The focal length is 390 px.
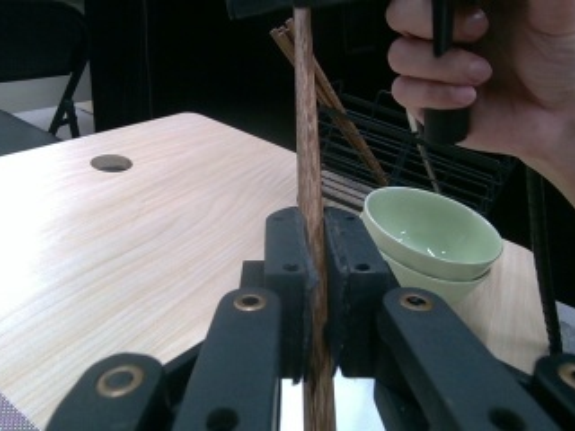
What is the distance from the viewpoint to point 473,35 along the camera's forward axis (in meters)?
0.190

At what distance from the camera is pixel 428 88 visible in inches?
8.35

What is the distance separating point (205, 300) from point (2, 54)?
75.5 cm

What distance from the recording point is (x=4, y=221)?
35.1 cm

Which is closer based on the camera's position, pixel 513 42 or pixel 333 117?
pixel 513 42

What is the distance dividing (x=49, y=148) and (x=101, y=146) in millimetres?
62

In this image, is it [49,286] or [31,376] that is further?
[49,286]

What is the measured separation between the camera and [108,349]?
266mm

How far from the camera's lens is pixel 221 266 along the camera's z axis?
1.199 feet

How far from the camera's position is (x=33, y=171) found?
0.431 m

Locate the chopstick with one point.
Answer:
(306, 135)

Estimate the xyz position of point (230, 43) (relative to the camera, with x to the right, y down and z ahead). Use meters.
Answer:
(-0.193, -0.583, 1.313)

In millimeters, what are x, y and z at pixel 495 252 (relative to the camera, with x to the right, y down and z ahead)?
(173, 31, 331)

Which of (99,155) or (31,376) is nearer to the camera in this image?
(31,376)

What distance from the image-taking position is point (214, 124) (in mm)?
675

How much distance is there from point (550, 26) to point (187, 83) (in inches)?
56.49

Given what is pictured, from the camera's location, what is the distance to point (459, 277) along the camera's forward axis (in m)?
0.310

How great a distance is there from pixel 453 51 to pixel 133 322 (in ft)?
0.899
